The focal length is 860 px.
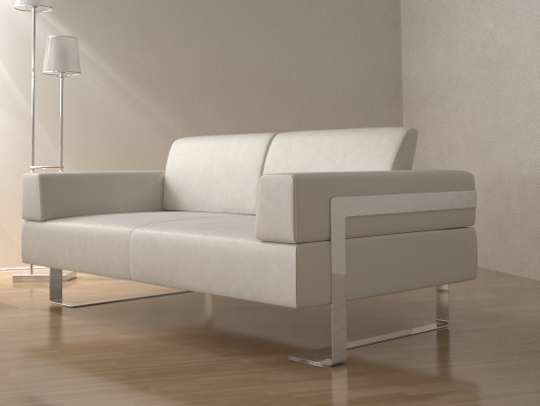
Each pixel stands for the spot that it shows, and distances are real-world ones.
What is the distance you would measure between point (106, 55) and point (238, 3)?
3.02ft

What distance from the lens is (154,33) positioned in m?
5.42

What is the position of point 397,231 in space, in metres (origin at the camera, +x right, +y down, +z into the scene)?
(0.42, 0.09, 2.83)

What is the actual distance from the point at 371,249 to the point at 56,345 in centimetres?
114

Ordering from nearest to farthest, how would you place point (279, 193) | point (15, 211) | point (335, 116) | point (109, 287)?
point (279, 193) → point (109, 287) → point (15, 211) → point (335, 116)

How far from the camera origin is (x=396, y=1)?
5.87 m

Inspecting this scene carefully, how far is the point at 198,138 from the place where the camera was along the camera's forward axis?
4030 mm

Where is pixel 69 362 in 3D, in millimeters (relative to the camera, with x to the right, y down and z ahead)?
(-619, 486, 2789)

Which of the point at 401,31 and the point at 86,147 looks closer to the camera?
the point at 86,147

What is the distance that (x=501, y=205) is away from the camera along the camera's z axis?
473 cm

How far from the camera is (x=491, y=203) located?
4.84 m

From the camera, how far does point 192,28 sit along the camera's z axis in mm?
5489

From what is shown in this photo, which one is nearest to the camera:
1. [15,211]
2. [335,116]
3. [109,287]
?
[109,287]

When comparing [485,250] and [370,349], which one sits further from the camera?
[485,250]

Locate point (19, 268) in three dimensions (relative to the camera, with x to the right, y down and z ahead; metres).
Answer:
(-1.48, 0.37, 5.26)

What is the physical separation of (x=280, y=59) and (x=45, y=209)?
239 centimetres

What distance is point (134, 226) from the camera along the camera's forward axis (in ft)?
10.6

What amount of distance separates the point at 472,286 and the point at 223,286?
1.83 metres

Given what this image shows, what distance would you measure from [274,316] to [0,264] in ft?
7.72

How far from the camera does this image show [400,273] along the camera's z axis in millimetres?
2838

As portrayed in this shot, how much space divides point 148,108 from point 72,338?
2.52 meters

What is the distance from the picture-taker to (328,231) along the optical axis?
2.62 m

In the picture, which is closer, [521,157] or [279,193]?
[279,193]
